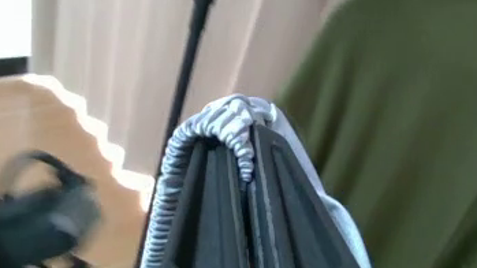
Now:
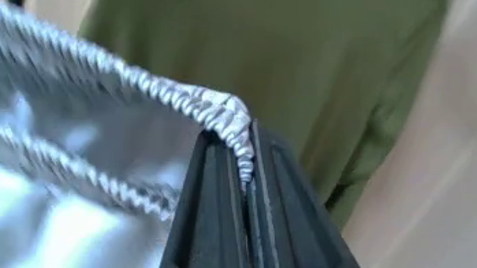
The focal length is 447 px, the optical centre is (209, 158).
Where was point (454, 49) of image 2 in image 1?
out of view
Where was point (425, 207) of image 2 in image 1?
out of view
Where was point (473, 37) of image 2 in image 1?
out of view
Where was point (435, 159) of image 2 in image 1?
out of view
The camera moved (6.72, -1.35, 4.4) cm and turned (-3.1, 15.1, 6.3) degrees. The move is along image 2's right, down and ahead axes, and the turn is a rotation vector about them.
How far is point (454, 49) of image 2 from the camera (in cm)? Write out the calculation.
In image 1: out of view, so can't triangulate
Estimated depth ≈ 57.3 cm
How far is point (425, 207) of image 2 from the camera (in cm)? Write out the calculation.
In image 1: out of view, so can't triangulate
Estimated depth ≈ 67.2 cm
